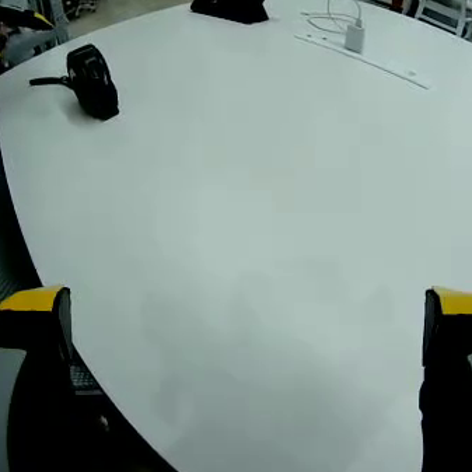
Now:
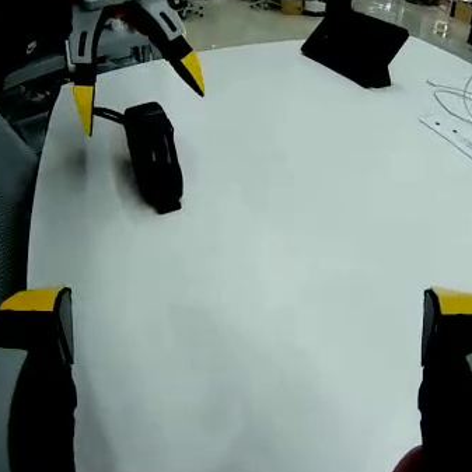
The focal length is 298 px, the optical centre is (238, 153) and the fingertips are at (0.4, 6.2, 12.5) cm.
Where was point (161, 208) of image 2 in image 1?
[103, 117]
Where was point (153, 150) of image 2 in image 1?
[93, 75]
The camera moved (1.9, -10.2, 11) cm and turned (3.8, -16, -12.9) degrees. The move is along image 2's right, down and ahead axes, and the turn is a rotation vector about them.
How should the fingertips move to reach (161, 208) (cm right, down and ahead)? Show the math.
In image 1: (103, 117)
Lens distortion: too large to triangulate
Depth ≈ 28.3 cm
Right of the camera ≈ -7.6 cm
Down from the camera ≈ 5.4 cm
Offset = (right, down, depth) - fingertips = (-7.6, 5.4, 28.3) - (0.4, 6.2, 12.5) = (-8.0, -0.8, 15.8) cm
Is that point where the fingertips would close? no
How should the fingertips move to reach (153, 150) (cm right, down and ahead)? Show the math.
In image 1: (93, 75)
Lens distortion: too large to triangulate
Depth ≈ 26.7 cm
Right of the camera ≈ -7.8 cm
Down from the camera ≈ -0.3 cm
Offset = (right, down, depth) - fingertips = (-7.8, -0.3, 26.7) - (0.4, 6.2, 12.5) = (-8.2, -6.5, 14.2) cm
Is that point where the fingertips would close? no
